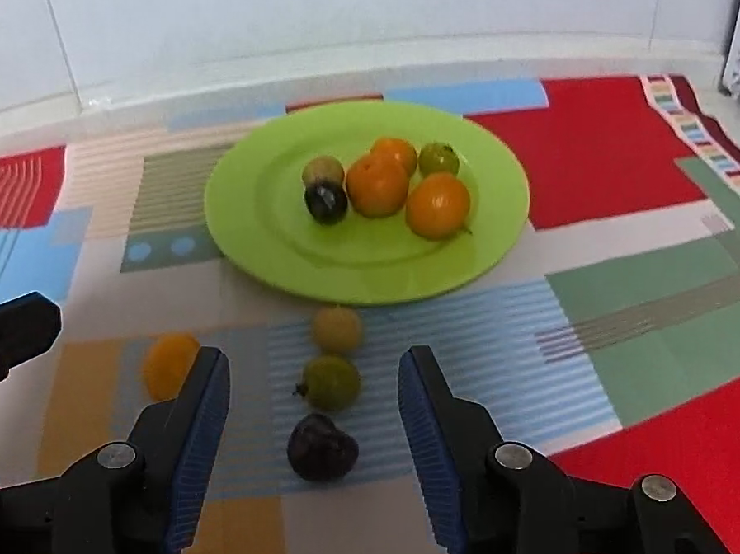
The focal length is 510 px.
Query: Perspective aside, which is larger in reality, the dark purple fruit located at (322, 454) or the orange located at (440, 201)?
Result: orange
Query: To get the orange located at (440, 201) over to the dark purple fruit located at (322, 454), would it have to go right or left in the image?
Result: left
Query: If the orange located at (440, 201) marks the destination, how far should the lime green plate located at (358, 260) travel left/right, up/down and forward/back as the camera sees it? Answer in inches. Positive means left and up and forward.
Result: -1.9, +1.4, -0.5
